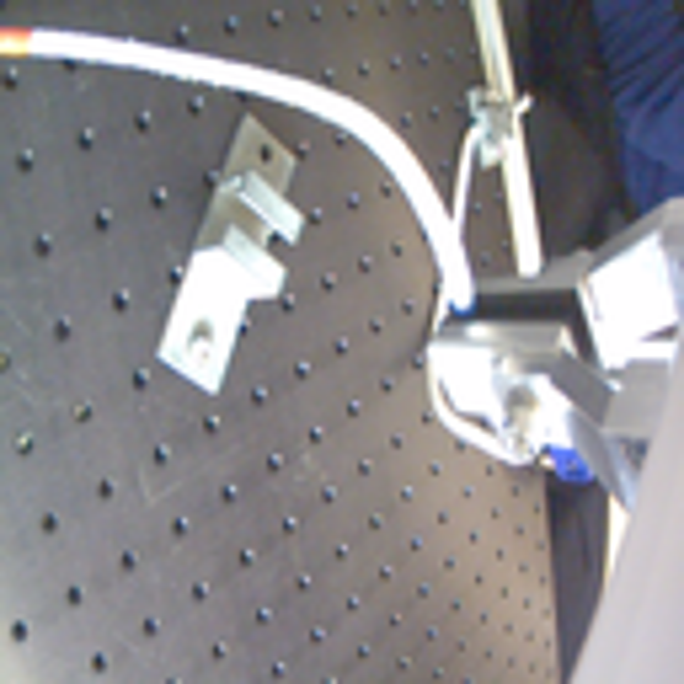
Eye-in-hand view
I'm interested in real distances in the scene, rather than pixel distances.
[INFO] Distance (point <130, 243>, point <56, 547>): 9.3 centimetres
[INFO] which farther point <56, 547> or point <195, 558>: Point <195, 558>
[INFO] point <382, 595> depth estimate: 30.1 centimetres
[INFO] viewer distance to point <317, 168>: 26.7 centimetres
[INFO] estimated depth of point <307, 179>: 26.4 centimetres
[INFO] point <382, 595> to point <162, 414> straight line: 14.9 centimetres
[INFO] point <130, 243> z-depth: 21.1 centimetres
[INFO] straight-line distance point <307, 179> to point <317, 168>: 0.8 centimetres
